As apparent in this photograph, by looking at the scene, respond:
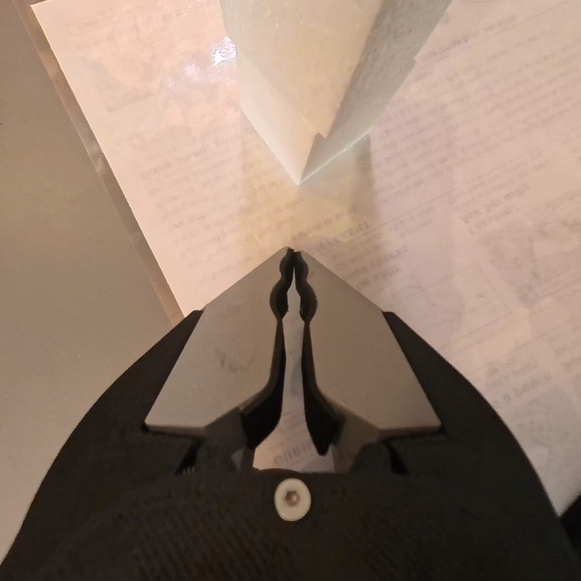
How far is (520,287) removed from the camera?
14.8 centimetres

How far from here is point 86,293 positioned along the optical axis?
0.476ft

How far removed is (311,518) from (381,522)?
0.035ft

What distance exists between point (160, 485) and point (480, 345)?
0.473ft

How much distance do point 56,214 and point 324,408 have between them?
0.152m

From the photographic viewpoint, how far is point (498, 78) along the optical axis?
6.31 inches

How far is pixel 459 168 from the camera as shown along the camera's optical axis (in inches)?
6.14

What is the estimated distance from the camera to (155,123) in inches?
5.90

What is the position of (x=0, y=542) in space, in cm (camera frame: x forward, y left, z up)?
(13.8, 12.4, -10.8)

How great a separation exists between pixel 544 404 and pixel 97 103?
0.821 feet

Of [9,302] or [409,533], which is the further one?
[9,302]

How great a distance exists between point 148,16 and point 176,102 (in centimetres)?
4.5

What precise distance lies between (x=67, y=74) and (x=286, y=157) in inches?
4.45

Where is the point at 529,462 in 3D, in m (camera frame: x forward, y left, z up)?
(0.059, -0.046, -0.033)

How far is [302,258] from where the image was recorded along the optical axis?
124 mm

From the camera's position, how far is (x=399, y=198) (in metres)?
0.154

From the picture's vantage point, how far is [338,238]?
0.499 ft

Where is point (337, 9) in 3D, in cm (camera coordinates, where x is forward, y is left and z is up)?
(6.7, -1.1, 6.3)

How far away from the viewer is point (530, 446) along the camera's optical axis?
13.7 cm

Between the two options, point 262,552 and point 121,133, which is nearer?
point 262,552
